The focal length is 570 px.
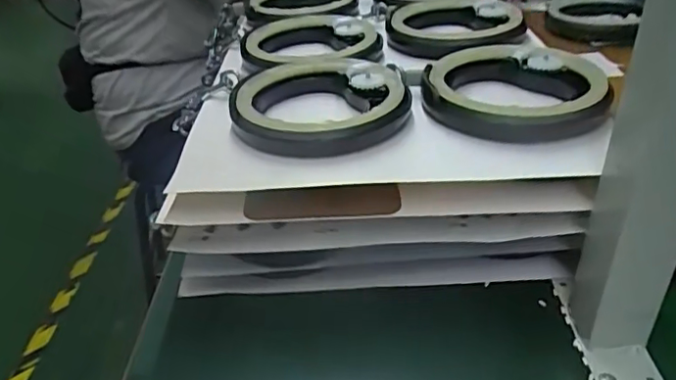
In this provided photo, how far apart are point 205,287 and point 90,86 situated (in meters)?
0.832

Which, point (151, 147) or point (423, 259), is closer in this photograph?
point (423, 259)

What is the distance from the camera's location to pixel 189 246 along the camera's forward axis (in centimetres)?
38.5

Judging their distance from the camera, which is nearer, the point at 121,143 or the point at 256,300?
the point at 256,300

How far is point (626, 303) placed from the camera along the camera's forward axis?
346 millimetres

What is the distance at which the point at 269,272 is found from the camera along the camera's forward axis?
0.412m

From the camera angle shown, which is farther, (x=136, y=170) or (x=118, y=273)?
(x=118, y=273)

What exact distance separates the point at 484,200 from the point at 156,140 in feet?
2.785

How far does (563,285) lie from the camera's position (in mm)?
415

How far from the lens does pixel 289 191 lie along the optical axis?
35.8 centimetres

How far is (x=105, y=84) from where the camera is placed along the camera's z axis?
108.0cm

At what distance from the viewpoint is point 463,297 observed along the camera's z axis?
420 millimetres

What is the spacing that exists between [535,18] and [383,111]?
1.500ft

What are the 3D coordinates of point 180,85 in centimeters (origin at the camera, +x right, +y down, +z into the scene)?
(-28.7, -19.0, 102.8)

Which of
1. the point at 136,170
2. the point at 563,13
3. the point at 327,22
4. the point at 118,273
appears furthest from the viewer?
the point at 118,273

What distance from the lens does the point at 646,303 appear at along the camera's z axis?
0.344 m

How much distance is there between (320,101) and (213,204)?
0.144m

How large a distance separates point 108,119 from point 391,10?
74.2 cm

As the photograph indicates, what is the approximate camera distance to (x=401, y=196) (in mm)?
362

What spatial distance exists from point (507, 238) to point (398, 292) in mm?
92

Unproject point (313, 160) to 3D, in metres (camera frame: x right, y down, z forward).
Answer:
(-0.016, -0.020, 0.376)

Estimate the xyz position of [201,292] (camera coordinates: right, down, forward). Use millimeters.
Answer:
(-103, 77, 424)

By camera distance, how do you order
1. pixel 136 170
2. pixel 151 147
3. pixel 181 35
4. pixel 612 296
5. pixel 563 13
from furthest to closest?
pixel 136 170
pixel 151 147
pixel 181 35
pixel 563 13
pixel 612 296
